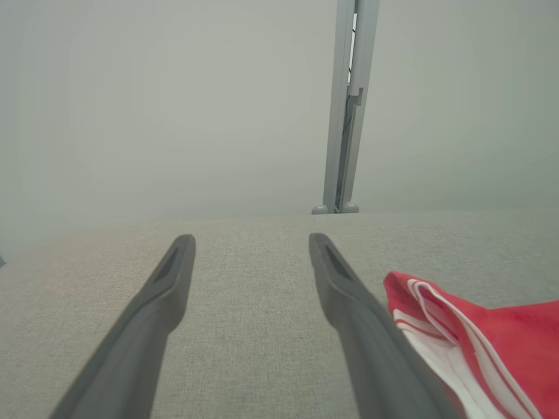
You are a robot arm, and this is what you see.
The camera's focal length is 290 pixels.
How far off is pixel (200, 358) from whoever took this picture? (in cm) 21 cm, roughly.
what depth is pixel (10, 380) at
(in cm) The depth is 19 cm.
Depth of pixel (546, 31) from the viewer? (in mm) Roughly 576 mm from the viewpoint.
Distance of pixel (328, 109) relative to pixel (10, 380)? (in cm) Around 63 cm, point to point.
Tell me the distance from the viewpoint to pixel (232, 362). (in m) Its depth is about 0.20 m.
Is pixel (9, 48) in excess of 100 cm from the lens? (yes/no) no
